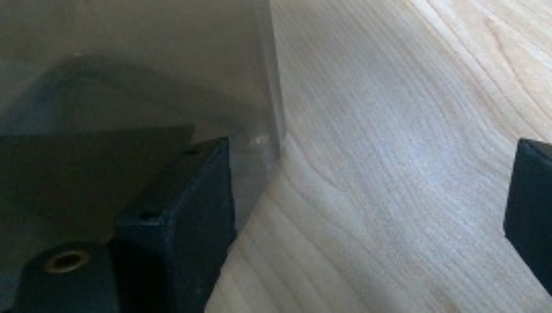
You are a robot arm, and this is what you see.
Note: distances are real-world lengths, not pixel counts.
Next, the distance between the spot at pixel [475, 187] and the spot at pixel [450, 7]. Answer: 4 inches
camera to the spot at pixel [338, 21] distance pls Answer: 8 inches
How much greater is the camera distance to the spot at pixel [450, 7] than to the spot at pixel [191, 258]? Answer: 4 inches
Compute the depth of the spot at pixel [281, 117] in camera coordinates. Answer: 6 inches
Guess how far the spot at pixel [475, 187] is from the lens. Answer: 6 inches
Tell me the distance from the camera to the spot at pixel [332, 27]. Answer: 8 inches
